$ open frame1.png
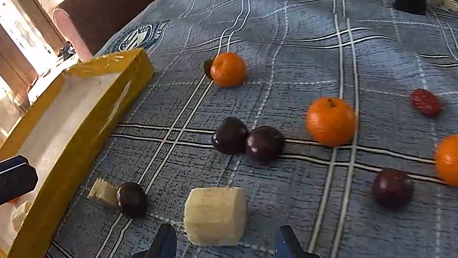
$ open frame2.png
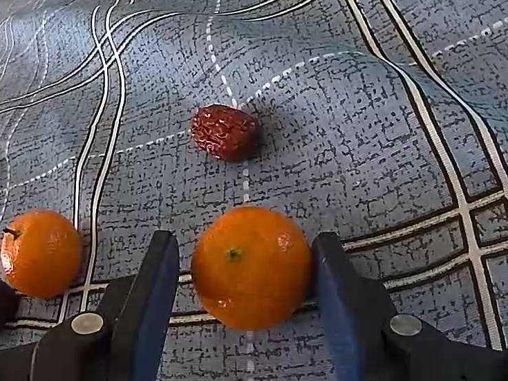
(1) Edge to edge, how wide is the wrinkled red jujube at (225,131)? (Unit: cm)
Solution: 2.0 cm
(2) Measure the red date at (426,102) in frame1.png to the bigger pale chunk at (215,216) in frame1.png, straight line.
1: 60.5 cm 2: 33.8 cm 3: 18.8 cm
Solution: 3
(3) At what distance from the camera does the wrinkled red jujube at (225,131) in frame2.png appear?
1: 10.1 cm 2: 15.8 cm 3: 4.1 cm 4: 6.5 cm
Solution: 2
